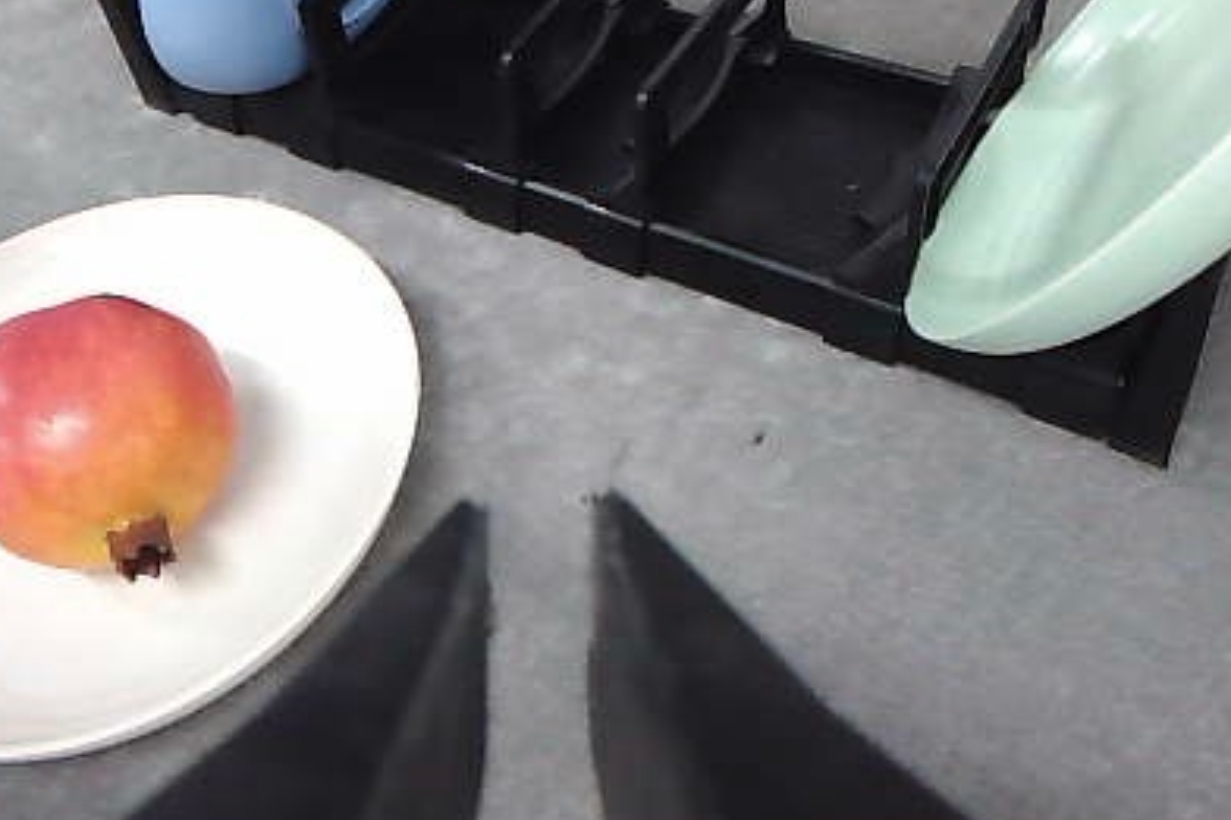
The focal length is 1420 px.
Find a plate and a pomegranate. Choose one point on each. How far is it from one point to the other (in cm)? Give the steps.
Plate: pixel (306, 369), depth ≈ 46.8 cm
Pomegranate: pixel (92, 428), depth ≈ 38.5 cm
Difference across the image ≈ 4.5 cm
Depth difference = 46.8 − 38.5 = 8.3 cm
Total distance = √(difference across the image² + depth difference²) = √(4.5² + 8.3²) = 9.4 cm
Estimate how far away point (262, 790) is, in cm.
7.8
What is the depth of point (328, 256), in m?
0.482
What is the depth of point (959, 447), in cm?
42.1
